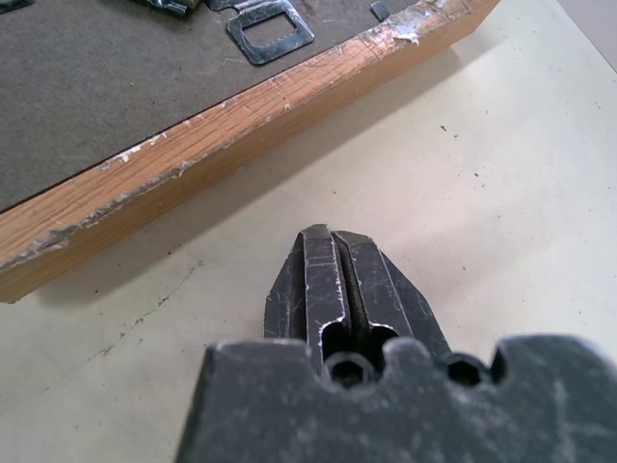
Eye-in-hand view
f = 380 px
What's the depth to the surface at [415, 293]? ~0.075 metres.
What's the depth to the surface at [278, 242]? ~0.120 metres.
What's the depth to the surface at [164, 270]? ~0.114 metres.
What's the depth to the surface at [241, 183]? ~0.124 metres.
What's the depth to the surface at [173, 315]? ~0.110 metres.
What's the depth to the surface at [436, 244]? ~0.134 metres.
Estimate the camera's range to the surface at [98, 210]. ~0.086 metres.
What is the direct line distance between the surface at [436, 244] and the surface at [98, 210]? ~0.105 metres.
